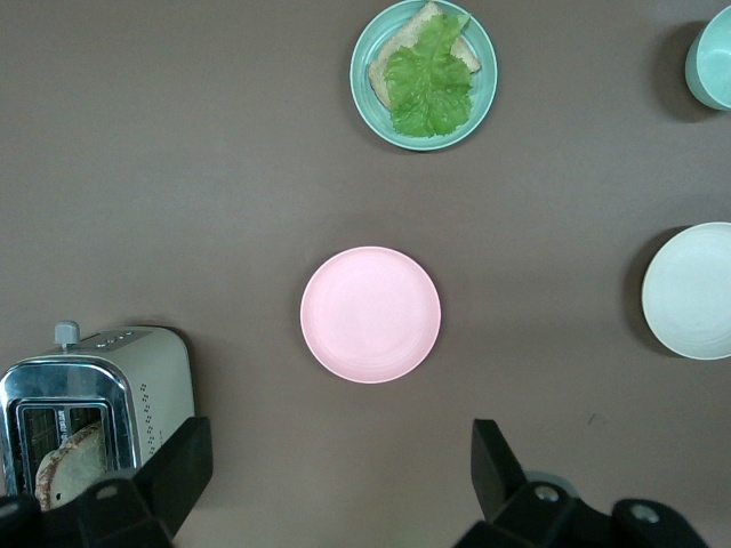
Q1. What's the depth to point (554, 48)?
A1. approximately 614 millimetres

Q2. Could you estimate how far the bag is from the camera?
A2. I can't find the bag in this picture.

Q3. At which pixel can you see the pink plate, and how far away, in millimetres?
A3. (370, 313), 654 millimetres

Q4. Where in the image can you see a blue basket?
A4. This image doesn't seem to have a blue basket in it.

